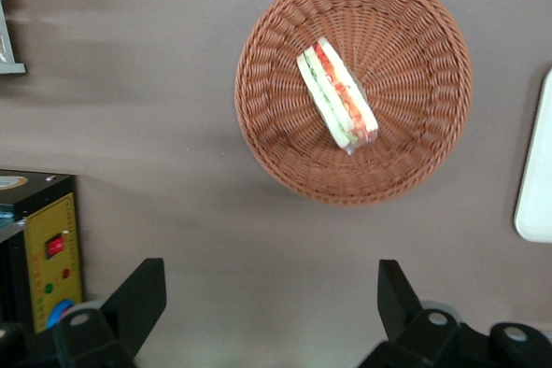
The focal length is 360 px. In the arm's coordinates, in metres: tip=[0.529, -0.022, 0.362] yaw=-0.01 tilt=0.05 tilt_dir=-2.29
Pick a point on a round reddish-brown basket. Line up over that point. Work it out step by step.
Round reddish-brown basket: at (271, 154)
Going straight down, the gripper lands at: (299, 135)
Error right in the image ≈ -0.037 m
Error up in the image ≈ -0.020 m
Image right, in the arm's axes = (cos(yaw), sin(yaw)) = (cos(-0.01), sin(-0.01)) = (1.000, -0.010)
Image up, in the arm's axes = (-sin(yaw), cos(yaw)) = (0.010, 1.000)
Move = error right × image right + error up × image up = -0.037 × (1.000, -0.010) + (-0.020) × (0.010, 1.000) = (-0.037, -0.020) m
New position = tip + move = (0.529, -0.022) + (-0.037, -0.020) = (0.492, -0.042) m
Distance to move = √((-0.037)² + (-0.020)²) = 0.042 m
Lined up before moving (within 0.02 m)? 0.042 ≥ 0.02, so no
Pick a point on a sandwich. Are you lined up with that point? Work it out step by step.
Sandwich: at (337, 94)
Going straight down, the gripper lands at: (299, 135)
Error right in the image ≈ 0.047 m
Error up in the image ≈ 0.059 m
Image right, in the arm's axes = (cos(yaw), sin(yaw)) = (cos(-0.01), sin(-0.01)) = (1.000, -0.010)
Image up, in the arm's axes = (-sin(yaw), cos(yaw)) = (0.010, 1.000)
Move = error right × image right + error up × image up = 0.047 × (1.000, -0.010) + 0.059 × (0.010, 1.000) = (0.048, 0.059) m
New position = tip + move = (0.529, -0.022) + (0.048, 0.059) = (0.577, 0.037) m
Distance to move = √(0.048² + 0.059²) = 0.076 m
Lined up (within 0.02 m)? 0.076 ≥ 0.02, so no
